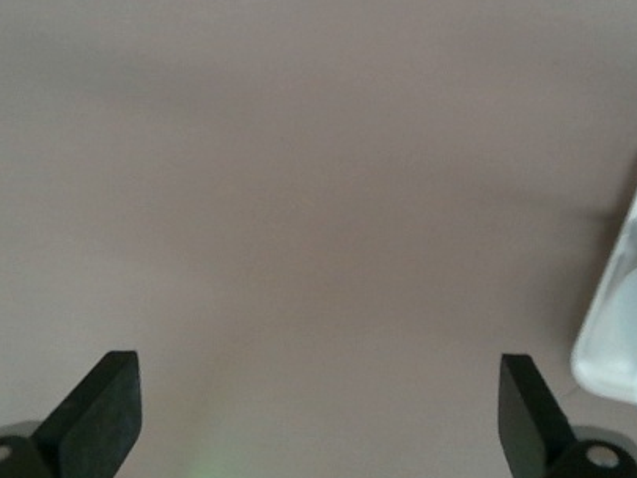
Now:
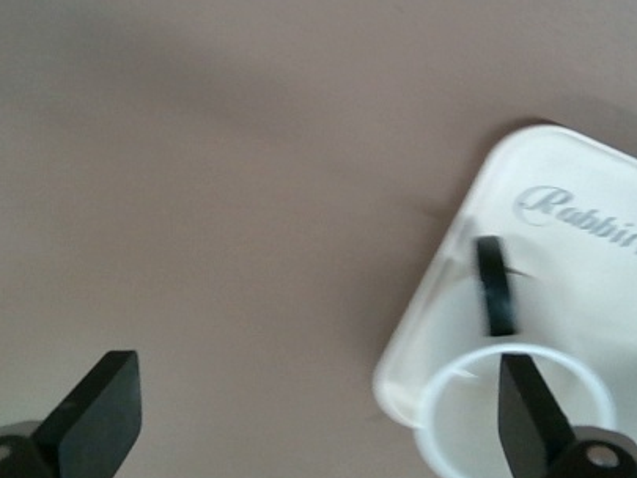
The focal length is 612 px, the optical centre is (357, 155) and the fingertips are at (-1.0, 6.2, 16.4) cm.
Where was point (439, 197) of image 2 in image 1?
[606, 205]
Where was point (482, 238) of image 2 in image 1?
out of view
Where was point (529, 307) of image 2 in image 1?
out of view
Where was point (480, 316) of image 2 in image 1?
out of view
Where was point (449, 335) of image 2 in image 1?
[636, 316]
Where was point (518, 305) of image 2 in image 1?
out of view
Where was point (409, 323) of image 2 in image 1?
[593, 310]
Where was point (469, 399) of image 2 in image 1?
out of view
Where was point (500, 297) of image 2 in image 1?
out of view
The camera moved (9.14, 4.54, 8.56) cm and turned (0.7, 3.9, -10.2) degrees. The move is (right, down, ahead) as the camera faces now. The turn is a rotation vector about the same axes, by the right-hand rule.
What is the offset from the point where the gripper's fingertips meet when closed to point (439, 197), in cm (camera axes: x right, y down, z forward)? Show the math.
Same point in image 1: (606, 205)
Lens distortion: small
Without the rotation = (606, 205) rotated by (-0.7, -3.9, 10.2) degrees = (546, 250)
Shift in x = 546 - 439 = 107 px
Pixels from centre = 546 - 357 = 189 px
Depth = (focal length * move right - pixels from centre * move ahead) / shift = (612 * 9.14 - 189 * 8.56) / 107 = (5593.68 - 1617.84) / 107 = 3975.84 / 107 = 37.2 cm
Right of the camera = (x - centre x) * depth / focal length = (439 - 357) * 37.2 / 612 = 5.0 cm
Down from the camera = (y - centre y) * depth / focal length = (197 - 155) * 37.2 / 612 = 2.6 cm
From the fingertips = (right, down, depth) - fingertips = (5.0, 2.6, 37.2) - (-1.0, 6.2, 16.4) = (6.0, -3.6, 20.8) cm
Is that point where the fingertips would close? no
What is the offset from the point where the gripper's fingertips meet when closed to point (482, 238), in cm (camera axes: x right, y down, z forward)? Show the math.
Same point in image 1: out of view, so can't triangulate
Depth by eye: about 33.4 cm
Right of the camera = (x - centre x) * depth / focal length = (482 - 357) * 33.4 / 612 = 6.8 cm
Down from the camera = (y - centre y) * depth / focal length = (238 - 155) * 33.4 / 612 = 4.5 cm
From the fingertips = (right, down, depth) - fingertips = (6.8, 4.5, 33.4) - (-1.0, 6.2, 16.4) = (7.8, -1.7, 17.0) cm
Is that point where the fingertips would close? no
